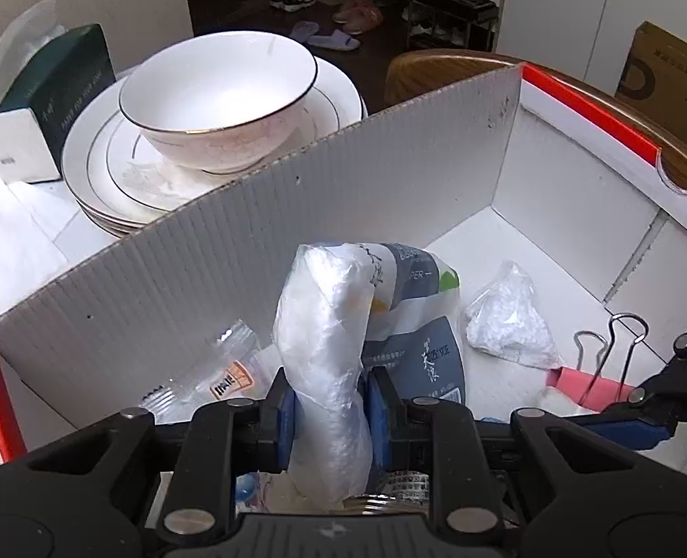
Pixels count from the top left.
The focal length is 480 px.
Measure the straight-line distance from the surface at x=71, y=109 to the surface at x=498, y=21. A rough figure will do. Roughly 181 cm
Which object has the greater depth, the surface at x=68, y=445 or the surface at x=80, y=412? The surface at x=80, y=412
Say the depth of the surface at x=71, y=109. A rough figure will do. Roughly 33 cm
How far is the surface at x=251, y=324 from me, looking through this camera? A rough figure will do. Roughly 22 cm
How far off is the surface at x=250, y=445 from whoever took this picture? A rough figure will do. Roughly 10 cm
Not the pixel distance, the real one: how far is the surface at x=250, y=445 from the surface at x=80, y=412? A rough figure will do. Roughly 12 cm
Need depth of the surface at x=498, y=21 from the camera. A rough figure will do. Roughly 166 cm
